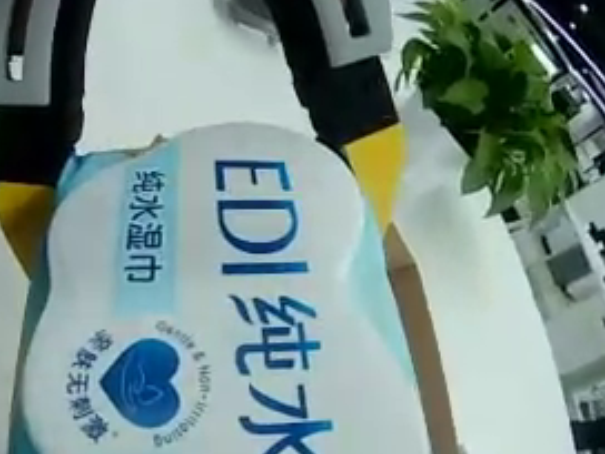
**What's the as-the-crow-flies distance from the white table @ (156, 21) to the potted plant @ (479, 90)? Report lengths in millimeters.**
425 mm

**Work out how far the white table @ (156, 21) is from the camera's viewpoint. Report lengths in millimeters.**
561 mm

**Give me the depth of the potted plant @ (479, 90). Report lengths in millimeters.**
578 mm

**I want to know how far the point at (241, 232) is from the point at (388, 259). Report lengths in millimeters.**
391 mm

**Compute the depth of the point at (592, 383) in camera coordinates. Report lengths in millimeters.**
2654 mm

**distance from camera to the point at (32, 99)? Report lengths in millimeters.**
103 mm

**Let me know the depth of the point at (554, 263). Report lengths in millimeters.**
4247 mm

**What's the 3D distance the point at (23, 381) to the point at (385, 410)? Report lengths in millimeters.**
64 mm

